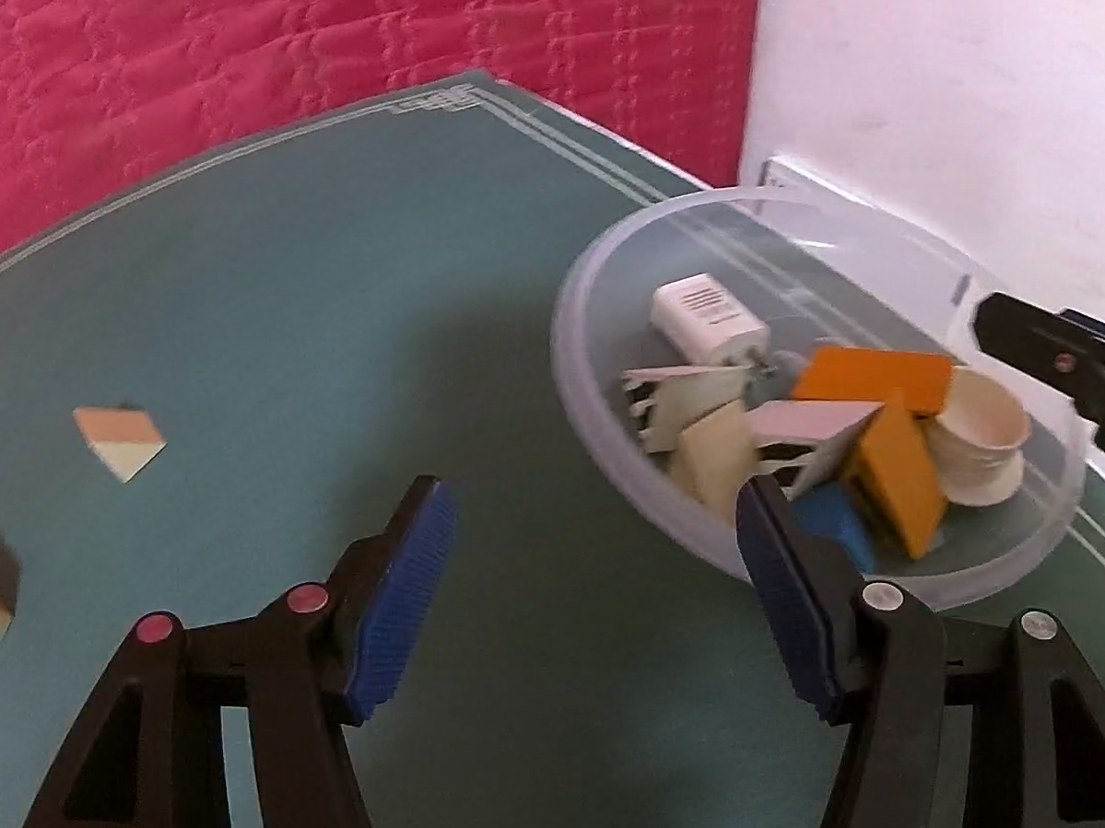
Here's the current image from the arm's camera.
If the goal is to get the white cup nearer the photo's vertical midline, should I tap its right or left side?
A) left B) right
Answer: B)
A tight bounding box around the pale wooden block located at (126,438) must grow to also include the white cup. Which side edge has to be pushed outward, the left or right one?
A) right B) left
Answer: A)
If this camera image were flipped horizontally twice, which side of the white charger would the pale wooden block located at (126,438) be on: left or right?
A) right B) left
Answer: B)
